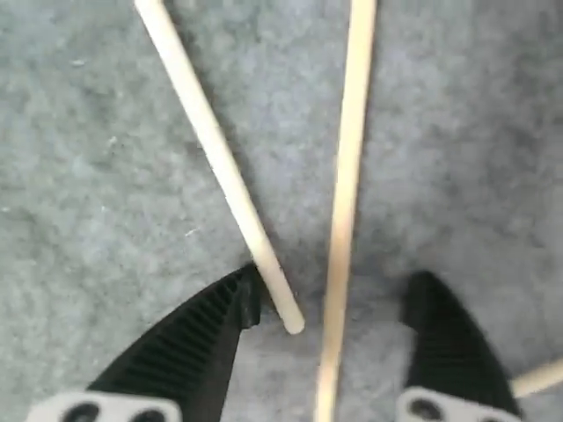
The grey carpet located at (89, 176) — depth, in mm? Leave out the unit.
102

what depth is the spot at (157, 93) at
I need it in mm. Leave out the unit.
96

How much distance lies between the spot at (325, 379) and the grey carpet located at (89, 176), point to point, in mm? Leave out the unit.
88

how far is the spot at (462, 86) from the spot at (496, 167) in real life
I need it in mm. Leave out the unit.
23

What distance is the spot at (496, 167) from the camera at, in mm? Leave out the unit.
103

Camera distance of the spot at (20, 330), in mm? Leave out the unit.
116

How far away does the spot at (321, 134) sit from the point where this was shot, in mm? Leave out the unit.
100

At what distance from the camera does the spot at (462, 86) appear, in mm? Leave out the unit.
97

